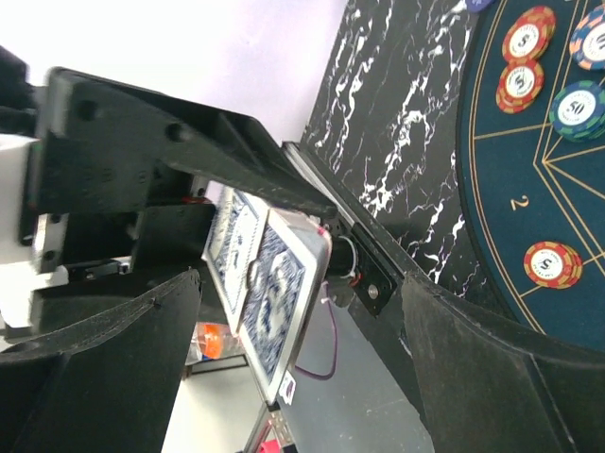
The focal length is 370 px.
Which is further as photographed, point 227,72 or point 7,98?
point 227,72

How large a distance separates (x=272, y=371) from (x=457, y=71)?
0.403 m

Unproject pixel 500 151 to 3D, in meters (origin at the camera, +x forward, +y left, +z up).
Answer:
(0.368, -0.198, 0.079)

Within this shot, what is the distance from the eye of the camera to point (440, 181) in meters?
0.439

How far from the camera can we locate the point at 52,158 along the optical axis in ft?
0.486

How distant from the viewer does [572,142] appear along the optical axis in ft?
1.025

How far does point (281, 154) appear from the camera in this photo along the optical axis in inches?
7.83

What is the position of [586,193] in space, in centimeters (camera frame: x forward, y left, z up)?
(30.4, -23.6, 3.0)

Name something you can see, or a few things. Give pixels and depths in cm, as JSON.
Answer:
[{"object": "box", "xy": [274, 293], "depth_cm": 14.9}]

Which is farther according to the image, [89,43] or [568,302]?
[89,43]

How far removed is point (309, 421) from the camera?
0.723 m

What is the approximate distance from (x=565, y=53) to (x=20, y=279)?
52.4 centimetres

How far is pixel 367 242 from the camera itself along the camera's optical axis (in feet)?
1.837

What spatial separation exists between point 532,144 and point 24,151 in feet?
1.254

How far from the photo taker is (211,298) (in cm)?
19.9

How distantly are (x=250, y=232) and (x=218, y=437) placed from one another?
2.505 meters

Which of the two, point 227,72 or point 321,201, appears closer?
point 321,201

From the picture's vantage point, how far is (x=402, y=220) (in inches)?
19.53
